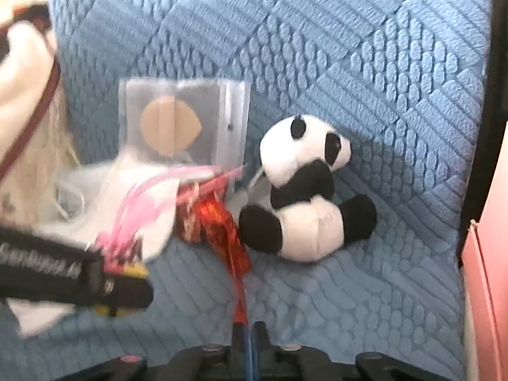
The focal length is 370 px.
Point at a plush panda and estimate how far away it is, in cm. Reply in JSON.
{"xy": [289, 216], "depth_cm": 24.9}
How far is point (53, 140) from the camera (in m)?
0.30
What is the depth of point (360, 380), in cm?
8.1
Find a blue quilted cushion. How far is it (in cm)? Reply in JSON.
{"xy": [366, 34], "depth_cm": 20.9}
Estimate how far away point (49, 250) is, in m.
0.11
